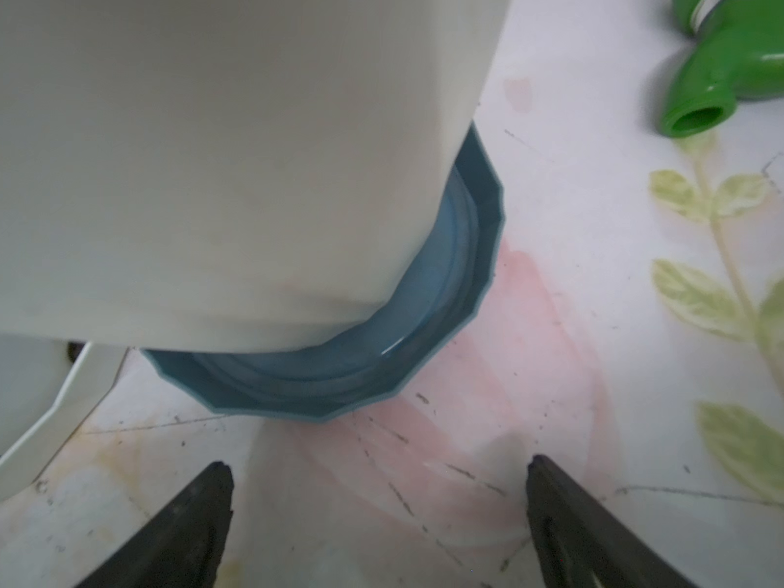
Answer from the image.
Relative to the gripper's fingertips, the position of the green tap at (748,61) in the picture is higher.
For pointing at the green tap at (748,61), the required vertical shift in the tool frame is up.
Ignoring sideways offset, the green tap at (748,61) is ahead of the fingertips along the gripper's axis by 8 cm.
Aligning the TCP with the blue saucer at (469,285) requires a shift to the right.
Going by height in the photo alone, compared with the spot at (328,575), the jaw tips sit higher.
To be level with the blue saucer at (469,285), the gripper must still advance 4 cm.
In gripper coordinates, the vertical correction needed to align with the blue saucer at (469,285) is 4 cm up.
